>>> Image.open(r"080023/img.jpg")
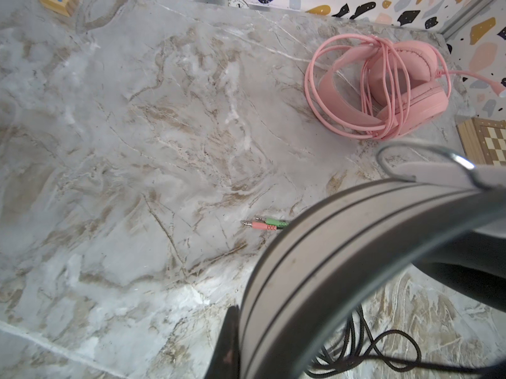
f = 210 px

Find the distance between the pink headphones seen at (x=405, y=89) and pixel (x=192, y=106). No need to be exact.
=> ~32 cm
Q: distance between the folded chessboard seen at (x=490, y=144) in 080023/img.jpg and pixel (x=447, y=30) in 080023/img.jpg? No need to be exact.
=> ~35 cm
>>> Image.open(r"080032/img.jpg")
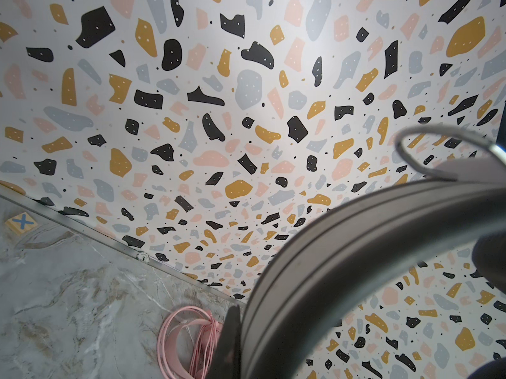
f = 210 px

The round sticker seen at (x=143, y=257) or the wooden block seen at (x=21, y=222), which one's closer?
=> The wooden block
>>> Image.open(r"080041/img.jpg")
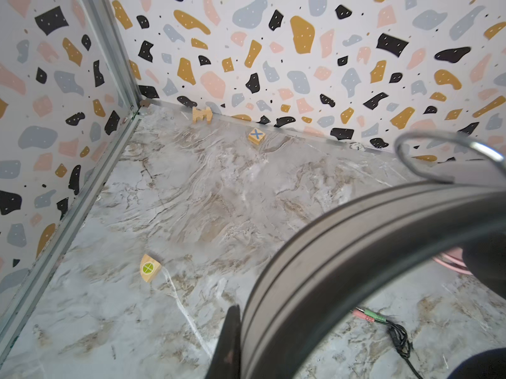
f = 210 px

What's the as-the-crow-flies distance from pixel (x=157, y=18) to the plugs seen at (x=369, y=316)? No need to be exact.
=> ~62 cm
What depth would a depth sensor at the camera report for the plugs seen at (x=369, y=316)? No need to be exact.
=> ~34 cm
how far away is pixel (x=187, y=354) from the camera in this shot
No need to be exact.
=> ~29 cm
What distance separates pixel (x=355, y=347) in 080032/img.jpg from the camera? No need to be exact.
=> ~75 cm
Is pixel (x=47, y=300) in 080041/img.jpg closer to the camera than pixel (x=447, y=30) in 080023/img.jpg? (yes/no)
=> Yes
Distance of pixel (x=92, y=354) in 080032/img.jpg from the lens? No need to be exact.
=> ~38 cm
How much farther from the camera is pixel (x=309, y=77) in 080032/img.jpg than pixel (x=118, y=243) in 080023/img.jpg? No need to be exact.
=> 15 cm
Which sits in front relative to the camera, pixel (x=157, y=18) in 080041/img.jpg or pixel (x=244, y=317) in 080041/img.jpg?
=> Pixel (x=244, y=317) in 080041/img.jpg
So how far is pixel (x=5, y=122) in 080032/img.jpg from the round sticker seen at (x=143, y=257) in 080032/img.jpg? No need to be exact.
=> ~39 cm
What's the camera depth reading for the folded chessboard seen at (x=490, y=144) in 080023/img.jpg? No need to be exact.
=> ~47 cm
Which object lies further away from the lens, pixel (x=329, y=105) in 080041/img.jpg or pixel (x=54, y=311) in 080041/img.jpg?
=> Pixel (x=329, y=105) in 080041/img.jpg
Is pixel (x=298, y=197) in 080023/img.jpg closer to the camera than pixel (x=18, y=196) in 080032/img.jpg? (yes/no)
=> Yes
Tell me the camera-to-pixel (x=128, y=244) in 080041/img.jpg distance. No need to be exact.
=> ~35 cm
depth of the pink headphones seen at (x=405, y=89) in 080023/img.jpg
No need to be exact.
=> ~34 cm
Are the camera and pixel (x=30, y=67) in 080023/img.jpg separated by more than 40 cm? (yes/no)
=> No
